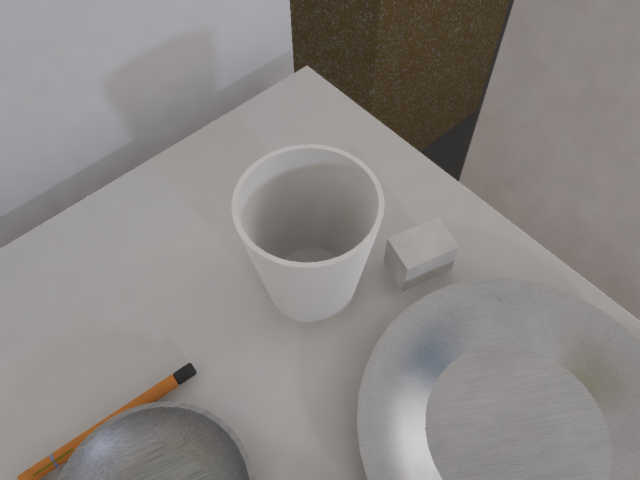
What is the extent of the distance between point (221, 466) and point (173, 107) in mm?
290

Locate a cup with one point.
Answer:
(308,226)

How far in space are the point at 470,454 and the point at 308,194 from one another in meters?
0.18

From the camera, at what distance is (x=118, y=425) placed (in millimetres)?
316

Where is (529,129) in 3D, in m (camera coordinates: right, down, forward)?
(0.297, -0.157, 0.815)

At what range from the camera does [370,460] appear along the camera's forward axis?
304 mm

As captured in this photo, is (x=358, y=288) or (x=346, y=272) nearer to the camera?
(x=346, y=272)

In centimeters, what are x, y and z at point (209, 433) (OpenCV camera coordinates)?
(-6.1, 10.7, 31.7)

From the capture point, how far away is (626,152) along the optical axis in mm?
713

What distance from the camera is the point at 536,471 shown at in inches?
12.35

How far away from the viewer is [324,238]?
383 millimetres

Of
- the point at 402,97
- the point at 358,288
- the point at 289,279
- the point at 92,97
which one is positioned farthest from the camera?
the point at 402,97

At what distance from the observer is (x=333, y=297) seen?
332mm

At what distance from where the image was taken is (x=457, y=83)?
1540 millimetres

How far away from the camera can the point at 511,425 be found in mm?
327

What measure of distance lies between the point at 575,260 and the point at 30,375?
0.80m

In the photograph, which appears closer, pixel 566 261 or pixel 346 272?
pixel 346 272

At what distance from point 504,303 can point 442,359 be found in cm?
5.4
